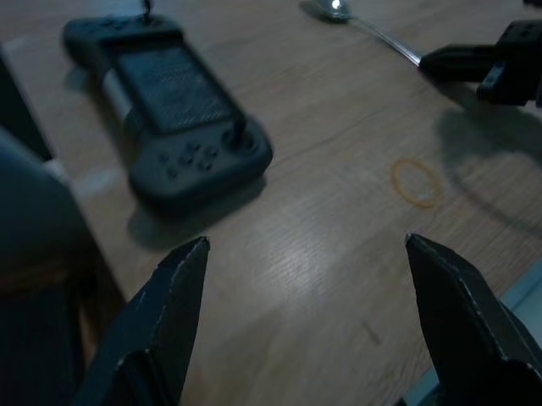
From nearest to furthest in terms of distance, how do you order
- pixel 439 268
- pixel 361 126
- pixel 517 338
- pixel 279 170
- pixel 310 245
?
pixel 517 338 → pixel 439 268 → pixel 310 245 → pixel 279 170 → pixel 361 126

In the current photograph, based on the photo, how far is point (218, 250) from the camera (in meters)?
0.210

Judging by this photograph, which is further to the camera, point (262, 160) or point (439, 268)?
point (262, 160)

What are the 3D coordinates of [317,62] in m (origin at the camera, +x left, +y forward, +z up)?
(-0.044, 0.334, 0.136)

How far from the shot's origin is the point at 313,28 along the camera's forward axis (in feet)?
1.212

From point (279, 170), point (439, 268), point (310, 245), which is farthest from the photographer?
point (279, 170)

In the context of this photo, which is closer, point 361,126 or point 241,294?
point 241,294

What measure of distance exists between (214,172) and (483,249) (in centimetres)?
18.3

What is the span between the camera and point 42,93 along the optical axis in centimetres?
27.3

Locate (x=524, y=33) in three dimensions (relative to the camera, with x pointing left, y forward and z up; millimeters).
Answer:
(-204, 274, 135)

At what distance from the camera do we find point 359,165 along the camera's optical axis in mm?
261

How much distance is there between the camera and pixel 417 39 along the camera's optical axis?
0.379 metres

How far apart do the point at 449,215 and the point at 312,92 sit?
0.506ft

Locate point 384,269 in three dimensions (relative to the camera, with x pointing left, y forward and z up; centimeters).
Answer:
(-6.9, 21.1, -4.2)

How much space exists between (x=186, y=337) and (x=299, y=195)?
0.165 m

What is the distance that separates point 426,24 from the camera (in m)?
0.398

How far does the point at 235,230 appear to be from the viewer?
21.9 centimetres

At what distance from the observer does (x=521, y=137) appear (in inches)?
11.97

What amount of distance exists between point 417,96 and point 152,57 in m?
0.236

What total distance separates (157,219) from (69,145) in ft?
0.308

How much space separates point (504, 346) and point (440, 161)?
0.775 ft

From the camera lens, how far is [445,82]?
34.1cm

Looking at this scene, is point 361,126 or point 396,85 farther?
point 396,85
